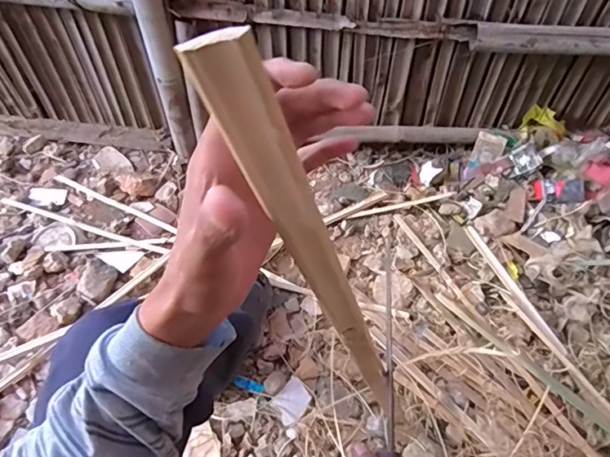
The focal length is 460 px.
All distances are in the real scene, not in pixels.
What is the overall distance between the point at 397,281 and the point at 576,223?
0.470 meters

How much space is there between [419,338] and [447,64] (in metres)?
0.688

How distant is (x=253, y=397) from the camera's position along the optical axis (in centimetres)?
95.5

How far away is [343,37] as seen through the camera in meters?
1.118

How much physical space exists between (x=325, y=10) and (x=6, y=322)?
1.023 m

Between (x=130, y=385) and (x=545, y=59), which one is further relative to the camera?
(x=545, y=59)

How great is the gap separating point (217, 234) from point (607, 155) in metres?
1.380

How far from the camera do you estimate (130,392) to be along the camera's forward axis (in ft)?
0.959

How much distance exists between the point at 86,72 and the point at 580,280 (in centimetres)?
137.4

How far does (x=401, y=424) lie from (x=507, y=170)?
0.755 meters

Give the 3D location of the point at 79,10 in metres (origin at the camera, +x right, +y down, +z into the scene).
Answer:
(-0.538, -0.522, 1.108)

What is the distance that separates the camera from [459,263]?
1.127 meters

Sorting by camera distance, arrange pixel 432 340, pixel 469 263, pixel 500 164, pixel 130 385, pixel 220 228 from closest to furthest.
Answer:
pixel 220 228 → pixel 130 385 → pixel 432 340 → pixel 469 263 → pixel 500 164

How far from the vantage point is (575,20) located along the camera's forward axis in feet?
3.571

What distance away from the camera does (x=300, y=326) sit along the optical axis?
1053 millimetres

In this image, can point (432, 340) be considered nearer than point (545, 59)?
Yes

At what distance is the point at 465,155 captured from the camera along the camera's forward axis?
1.327 metres

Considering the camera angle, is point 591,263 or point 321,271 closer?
point 321,271

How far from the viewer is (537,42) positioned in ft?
3.508

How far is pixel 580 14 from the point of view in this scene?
1.077 meters

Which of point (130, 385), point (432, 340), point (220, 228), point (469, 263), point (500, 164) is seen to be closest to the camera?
point (220, 228)

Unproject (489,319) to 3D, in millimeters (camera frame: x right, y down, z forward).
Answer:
(407, 201, 1025)

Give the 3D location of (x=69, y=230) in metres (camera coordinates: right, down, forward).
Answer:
(-0.616, 0.006, 1.211)
